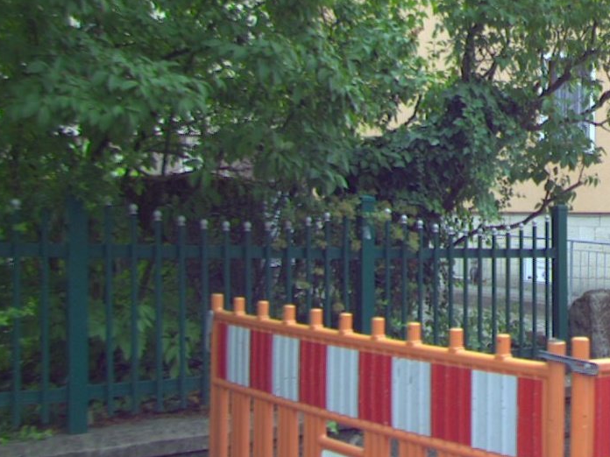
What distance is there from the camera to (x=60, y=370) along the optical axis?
5070 mm

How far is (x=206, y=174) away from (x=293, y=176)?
43 cm

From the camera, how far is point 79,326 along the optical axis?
15.1ft

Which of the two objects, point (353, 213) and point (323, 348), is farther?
point (323, 348)

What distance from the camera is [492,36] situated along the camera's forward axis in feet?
20.2

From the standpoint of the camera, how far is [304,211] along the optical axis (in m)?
5.11

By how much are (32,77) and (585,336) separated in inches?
150

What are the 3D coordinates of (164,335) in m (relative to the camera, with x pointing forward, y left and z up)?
(4.85, 0.70, -0.54)

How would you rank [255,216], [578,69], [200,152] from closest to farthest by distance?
[200,152] < [255,216] < [578,69]

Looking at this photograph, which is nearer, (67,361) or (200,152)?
(200,152)

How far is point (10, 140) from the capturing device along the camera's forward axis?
16.1ft

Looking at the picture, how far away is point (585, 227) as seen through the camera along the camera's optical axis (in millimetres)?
12702

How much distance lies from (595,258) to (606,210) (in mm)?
729

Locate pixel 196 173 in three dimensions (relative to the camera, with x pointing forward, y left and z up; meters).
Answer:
(4.17, 0.47, 0.24)

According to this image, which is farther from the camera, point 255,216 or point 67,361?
point 255,216

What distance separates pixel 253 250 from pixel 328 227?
51 centimetres

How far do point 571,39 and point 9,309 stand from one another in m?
3.77

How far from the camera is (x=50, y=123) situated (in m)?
3.81

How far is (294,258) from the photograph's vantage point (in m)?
4.95

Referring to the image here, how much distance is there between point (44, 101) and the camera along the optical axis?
3865 mm

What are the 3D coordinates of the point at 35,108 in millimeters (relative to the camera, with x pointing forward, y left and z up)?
(3803, 1034, 457)

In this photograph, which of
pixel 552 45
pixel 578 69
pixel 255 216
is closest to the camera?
pixel 255 216

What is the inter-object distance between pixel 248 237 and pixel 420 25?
1634mm
